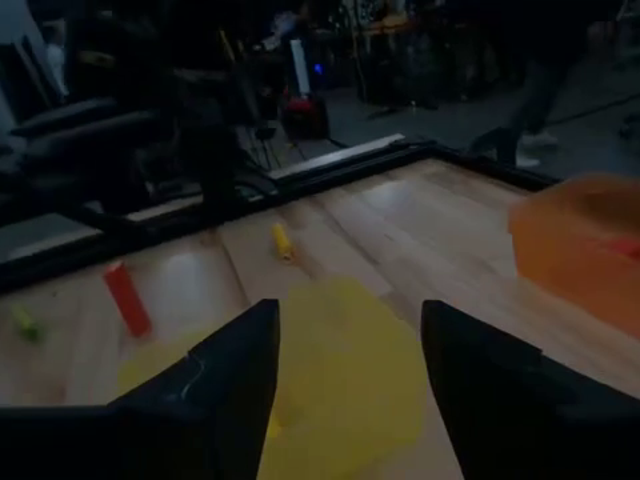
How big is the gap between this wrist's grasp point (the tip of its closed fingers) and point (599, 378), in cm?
27.2

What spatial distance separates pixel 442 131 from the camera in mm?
3666

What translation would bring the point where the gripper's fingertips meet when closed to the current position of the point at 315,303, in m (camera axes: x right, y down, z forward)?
(-0.013, 0.034, 0.254)

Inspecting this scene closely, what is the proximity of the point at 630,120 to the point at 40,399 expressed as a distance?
382.9 cm

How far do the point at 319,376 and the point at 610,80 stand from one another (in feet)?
15.859

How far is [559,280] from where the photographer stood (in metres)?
0.370

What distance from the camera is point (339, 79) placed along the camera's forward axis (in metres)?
4.925

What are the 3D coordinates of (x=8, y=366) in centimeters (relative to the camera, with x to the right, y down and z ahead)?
(-31.8, 12.9, 43.1)

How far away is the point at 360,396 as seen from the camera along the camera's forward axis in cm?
31.6

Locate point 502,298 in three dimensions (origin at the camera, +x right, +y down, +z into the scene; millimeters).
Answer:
(163, 52, 389)

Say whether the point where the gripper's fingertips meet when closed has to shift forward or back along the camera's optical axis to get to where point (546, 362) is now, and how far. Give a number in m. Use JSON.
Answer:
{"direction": "back", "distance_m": 0.037}

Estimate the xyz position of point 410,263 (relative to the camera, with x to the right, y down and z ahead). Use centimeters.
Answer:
(9.7, 2.5, 46.7)

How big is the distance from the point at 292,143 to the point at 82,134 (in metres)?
3.286

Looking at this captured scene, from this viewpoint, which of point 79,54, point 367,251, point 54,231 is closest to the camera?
point 79,54

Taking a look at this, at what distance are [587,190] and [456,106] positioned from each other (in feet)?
13.779

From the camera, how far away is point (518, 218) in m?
0.391

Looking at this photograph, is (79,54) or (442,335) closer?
(442,335)

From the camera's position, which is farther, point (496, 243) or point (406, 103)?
point (406, 103)

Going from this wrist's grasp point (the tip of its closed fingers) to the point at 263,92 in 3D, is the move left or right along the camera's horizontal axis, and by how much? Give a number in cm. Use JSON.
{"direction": "left", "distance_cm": 6.4}

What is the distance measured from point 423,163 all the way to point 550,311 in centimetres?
41.5

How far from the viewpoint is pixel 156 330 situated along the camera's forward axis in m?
0.441

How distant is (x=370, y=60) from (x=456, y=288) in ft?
15.751

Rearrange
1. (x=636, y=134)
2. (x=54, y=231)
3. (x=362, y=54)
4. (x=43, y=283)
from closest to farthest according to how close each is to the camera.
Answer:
(x=43, y=283), (x=54, y=231), (x=636, y=134), (x=362, y=54)

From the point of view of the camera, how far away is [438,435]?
0.280m

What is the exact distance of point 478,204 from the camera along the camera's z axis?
22.05 inches

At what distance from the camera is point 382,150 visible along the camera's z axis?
2.511ft

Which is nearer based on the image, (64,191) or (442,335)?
(442,335)
